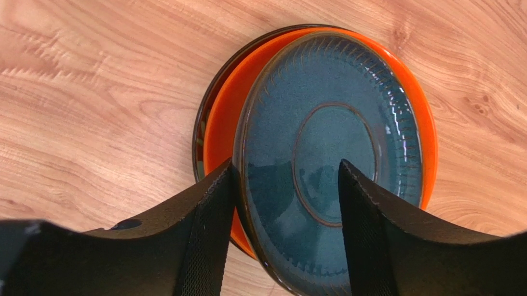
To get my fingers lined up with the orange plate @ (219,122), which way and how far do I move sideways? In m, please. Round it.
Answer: left by 0.04 m
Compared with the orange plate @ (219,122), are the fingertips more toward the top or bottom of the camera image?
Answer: bottom
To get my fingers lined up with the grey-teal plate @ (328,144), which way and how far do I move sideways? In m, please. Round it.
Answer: right by 0.02 m
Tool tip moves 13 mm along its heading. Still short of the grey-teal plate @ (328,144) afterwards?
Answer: yes
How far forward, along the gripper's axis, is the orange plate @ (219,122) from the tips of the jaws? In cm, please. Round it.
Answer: 3 cm
